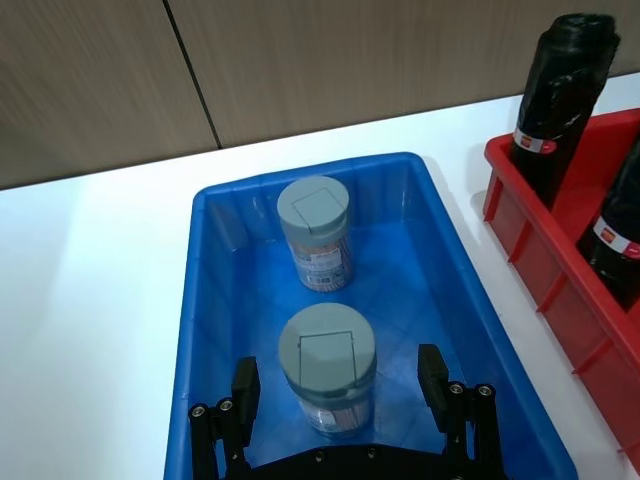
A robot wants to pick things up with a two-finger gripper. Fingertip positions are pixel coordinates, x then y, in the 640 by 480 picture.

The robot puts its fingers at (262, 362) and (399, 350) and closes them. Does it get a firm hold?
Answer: Yes

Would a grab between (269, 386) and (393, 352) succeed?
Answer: Yes

